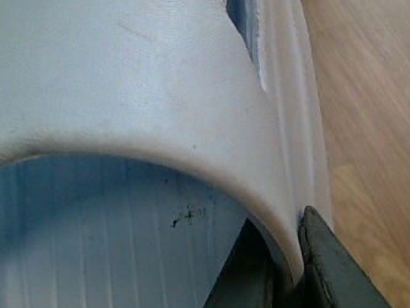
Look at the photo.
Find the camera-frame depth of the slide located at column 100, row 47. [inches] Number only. 3.0
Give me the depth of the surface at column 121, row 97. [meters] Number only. 0.071
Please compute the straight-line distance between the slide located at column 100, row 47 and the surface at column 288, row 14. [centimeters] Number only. 4.8
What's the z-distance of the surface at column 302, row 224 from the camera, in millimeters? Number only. 84
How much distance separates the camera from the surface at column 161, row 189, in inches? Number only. 5.7
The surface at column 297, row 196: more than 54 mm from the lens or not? Yes.
